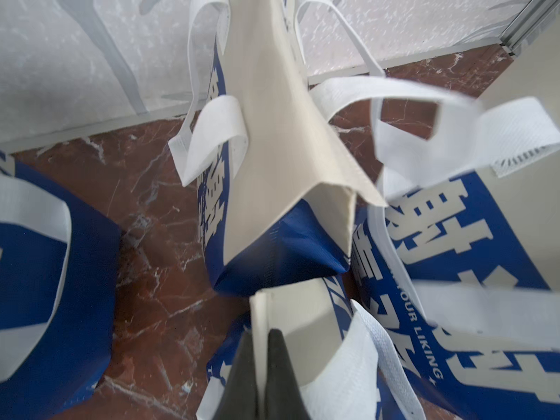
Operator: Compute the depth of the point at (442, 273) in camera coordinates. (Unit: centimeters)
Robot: approx. 17.8 centimetres
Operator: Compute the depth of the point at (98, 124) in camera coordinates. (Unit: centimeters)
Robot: approx. 36.5 centimetres
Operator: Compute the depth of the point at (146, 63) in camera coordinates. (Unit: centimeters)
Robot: approx. 33.7 centimetres
